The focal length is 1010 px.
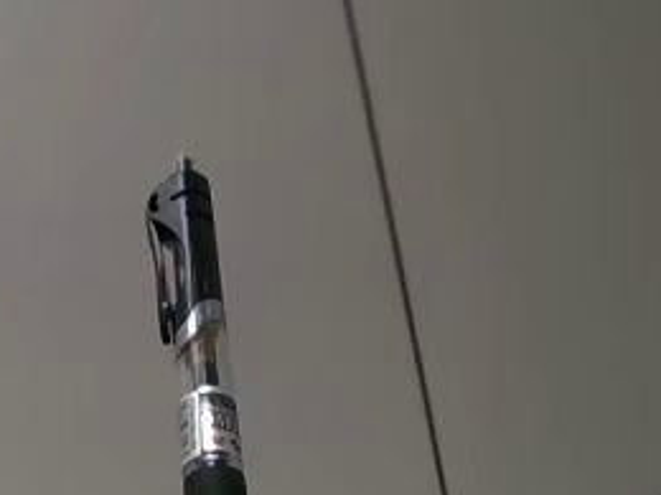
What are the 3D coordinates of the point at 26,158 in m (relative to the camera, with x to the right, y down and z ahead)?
(-0.128, -0.037, 0.408)

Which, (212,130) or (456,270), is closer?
(212,130)

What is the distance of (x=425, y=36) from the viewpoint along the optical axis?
1.845 ft

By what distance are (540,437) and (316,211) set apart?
0.716ft

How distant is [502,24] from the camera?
1.974 ft

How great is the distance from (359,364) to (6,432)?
0.199m

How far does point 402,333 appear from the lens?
1.816 ft

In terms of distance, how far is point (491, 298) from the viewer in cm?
60.0

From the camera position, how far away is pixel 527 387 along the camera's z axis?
619 millimetres

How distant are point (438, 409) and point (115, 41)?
27.3cm

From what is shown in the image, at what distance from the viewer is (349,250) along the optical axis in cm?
52.8

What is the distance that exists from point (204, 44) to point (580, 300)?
1.015 feet

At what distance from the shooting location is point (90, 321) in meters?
0.427

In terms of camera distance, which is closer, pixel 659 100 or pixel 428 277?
pixel 428 277

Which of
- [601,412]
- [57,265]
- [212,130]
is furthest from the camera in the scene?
[601,412]

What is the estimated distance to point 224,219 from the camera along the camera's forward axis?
0.476 metres

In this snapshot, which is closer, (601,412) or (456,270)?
(456,270)

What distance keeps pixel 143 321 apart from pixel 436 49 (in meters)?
0.236

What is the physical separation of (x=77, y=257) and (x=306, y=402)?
0.147 metres

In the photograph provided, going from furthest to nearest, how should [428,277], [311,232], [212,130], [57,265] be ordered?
[428,277], [311,232], [212,130], [57,265]

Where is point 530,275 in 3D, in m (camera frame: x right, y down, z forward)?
(0.117, 0.016, 0.622)

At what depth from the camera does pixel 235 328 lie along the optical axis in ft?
1.572

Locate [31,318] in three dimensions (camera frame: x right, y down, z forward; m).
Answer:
(-0.125, 0.030, 0.408)
